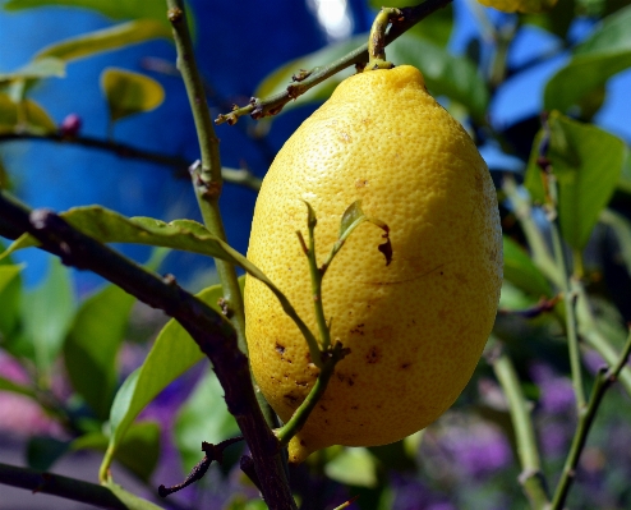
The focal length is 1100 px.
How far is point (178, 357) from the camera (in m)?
0.30
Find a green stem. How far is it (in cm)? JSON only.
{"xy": [566, 297], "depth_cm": 35.2}
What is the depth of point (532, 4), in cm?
27.3
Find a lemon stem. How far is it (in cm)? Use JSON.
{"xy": [317, 283], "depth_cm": 21.9}
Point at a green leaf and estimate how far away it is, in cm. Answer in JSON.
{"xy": [155, 375], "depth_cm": 29.8}
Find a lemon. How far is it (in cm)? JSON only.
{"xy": [364, 292], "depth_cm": 23.8}
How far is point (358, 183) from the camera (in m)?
0.24
